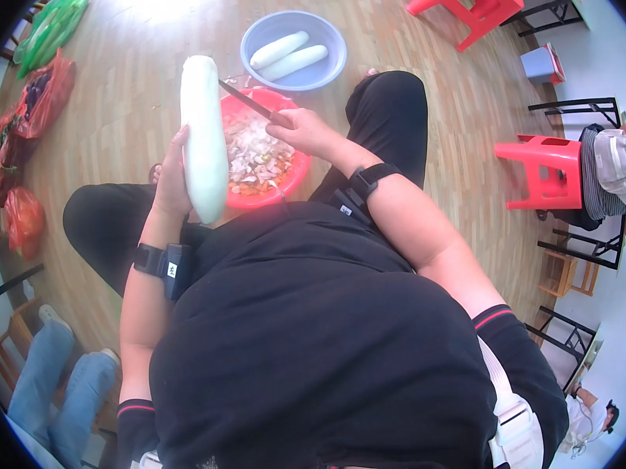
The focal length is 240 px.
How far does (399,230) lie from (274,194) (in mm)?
437

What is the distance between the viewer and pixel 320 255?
8.87 inches

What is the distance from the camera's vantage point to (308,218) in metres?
0.279

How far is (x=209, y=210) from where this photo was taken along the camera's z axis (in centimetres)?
29.8

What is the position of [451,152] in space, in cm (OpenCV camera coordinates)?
(56.6, -33.8, 82.8)

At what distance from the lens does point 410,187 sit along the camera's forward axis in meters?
0.279

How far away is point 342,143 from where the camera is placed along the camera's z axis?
12.03 inches

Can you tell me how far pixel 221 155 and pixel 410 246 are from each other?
0.267 m

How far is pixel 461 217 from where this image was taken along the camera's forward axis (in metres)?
0.895

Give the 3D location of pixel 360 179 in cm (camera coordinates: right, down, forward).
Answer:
(5.9, -6.9, 29.4)

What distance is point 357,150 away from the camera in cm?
30.1

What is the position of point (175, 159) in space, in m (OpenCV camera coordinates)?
(-0.169, -0.091, 0.250)

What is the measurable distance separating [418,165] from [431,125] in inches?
23.79

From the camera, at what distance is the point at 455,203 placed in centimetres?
87.4

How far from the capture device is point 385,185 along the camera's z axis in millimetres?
285

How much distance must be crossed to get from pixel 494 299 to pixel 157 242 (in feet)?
1.281

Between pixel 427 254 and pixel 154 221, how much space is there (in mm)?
345
